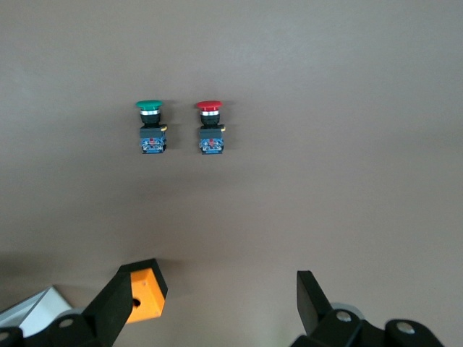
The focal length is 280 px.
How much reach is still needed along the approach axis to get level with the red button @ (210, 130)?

11 in

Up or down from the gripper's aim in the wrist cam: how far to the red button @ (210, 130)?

up by 4 in

